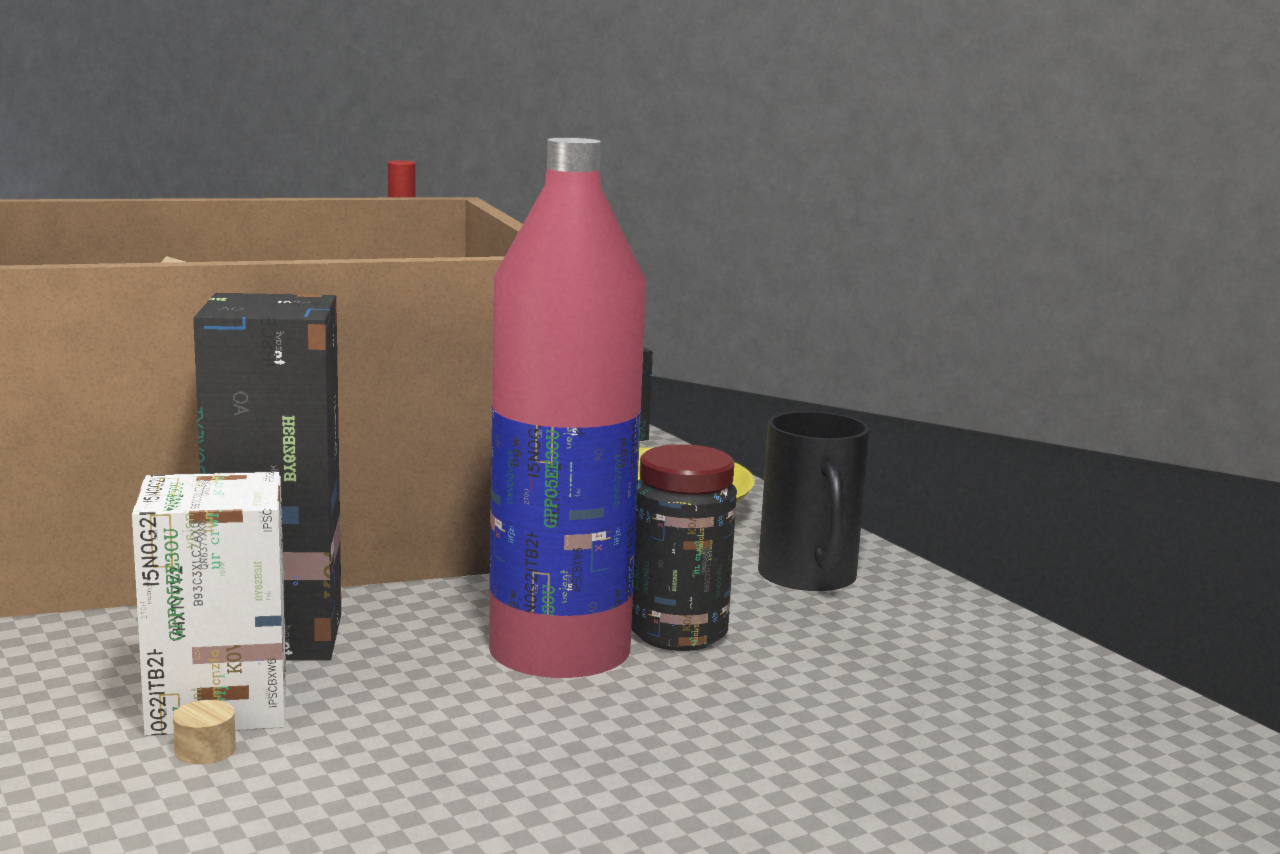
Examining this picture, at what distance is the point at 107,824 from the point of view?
713mm

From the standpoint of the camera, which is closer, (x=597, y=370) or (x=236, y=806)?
(x=236, y=806)

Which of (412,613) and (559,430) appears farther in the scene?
(412,613)

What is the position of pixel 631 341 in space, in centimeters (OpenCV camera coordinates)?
(-0.5, -4.9, 84.8)

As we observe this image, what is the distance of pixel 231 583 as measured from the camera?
2.567ft

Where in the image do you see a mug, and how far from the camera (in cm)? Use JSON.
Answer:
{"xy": [813, 500], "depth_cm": 101.4}

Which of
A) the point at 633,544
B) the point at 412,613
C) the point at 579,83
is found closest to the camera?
the point at 633,544

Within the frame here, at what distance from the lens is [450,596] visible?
0.997 metres

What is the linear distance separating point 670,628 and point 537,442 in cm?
15.6

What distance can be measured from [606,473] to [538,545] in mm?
58

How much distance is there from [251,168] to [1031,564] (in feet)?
10.165

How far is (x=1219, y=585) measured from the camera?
118.18 inches

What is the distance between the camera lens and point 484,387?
39.25 inches

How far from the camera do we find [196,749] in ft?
2.519

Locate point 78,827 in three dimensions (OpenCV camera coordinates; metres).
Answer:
(-0.267, 0.191, 0.709)

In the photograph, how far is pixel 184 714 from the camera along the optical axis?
30.60 inches

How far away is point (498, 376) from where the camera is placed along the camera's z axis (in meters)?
0.858

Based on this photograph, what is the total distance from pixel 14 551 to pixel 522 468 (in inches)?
13.09
